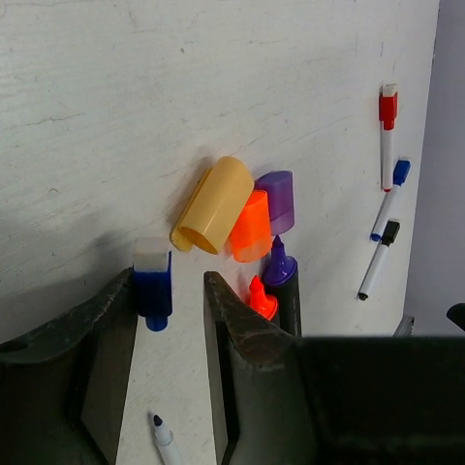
(1) Exercise: find the lateral displacement from the fingertips to the purple cap located at column 277, row 183. No need to be exact.
Solution: 6 cm right
(2) Exercise: find the lateral displacement from the fingertips to the orange cap located at column 263, row 304. No need to be exact.
Solution: 5 cm right
(3) Exercise: find the lateral displacement from the fingertips to the blue cap located at column 399, row 174. No need to be exact.
Solution: 24 cm right
(4) What's the camera depth reading for the purple cap located at column 277, row 183? No need to be exact.
Solution: 20 cm
(5) Right or left: which way to slide the gripper toward the yellow cap located at column 205, row 223?
Solution: Right
(6) How far must you still advance to be level with the yellow cap located at column 205, row 223? No need to be exact.
Solution: 2 cm
